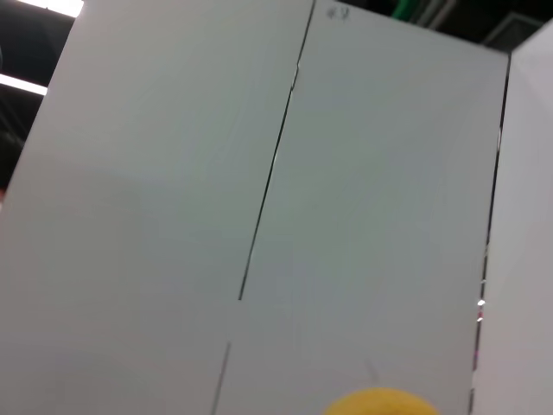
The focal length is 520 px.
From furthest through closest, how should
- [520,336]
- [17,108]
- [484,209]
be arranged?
[17,108] > [484,209] > [520,336]

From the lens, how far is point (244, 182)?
849 mm

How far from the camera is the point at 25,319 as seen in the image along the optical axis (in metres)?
0.759

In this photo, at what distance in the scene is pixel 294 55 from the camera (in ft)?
2.983

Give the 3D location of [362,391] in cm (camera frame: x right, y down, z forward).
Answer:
(11.9, 27.2, 78.6)

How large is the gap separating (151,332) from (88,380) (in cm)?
10.6

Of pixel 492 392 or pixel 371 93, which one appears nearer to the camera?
pixel 492 392

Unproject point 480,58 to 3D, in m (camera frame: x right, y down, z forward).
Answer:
(0.358, -0.272, 0.954)

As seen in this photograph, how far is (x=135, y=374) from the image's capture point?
76.1 centimetres

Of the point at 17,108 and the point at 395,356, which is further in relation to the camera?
the point at 17,108

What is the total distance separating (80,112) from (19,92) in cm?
223.6

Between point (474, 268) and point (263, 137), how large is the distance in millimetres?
406

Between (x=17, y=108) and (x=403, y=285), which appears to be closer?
(x=403, y=285)

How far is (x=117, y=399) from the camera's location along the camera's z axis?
29.53 inches

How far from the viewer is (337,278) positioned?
2.728ft

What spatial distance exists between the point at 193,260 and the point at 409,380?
37.7 centimetres

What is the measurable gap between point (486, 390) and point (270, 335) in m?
0.327

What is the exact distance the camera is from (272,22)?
36.07 inches

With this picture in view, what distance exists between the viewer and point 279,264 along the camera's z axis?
2.711 feet

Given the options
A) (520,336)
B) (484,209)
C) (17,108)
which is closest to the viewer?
(520,336)

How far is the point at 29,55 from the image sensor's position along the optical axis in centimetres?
279.7

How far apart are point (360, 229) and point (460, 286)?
0.181m

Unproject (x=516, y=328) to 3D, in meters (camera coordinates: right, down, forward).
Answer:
(0.330, 0.169, 0.745)
